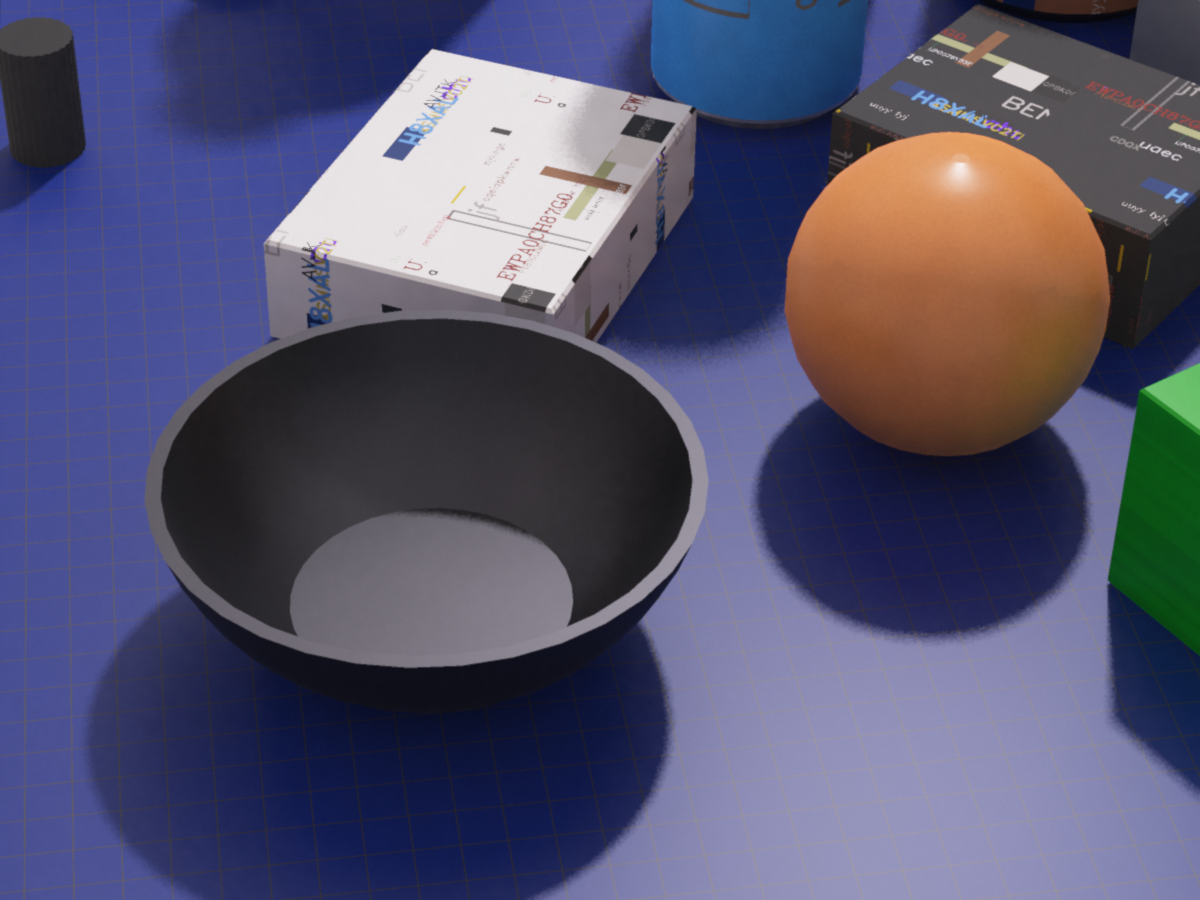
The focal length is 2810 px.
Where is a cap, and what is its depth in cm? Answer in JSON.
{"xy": [41, 92], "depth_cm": 66.3}
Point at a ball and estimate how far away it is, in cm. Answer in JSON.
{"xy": [947, 294], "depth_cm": 54.9}
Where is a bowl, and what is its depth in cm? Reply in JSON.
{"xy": [427, 505], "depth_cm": 57.3}
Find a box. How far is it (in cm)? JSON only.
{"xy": [487, 202], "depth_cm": 62.0}
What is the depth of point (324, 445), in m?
0.57
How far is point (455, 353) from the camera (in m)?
0.57
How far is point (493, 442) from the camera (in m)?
0.57
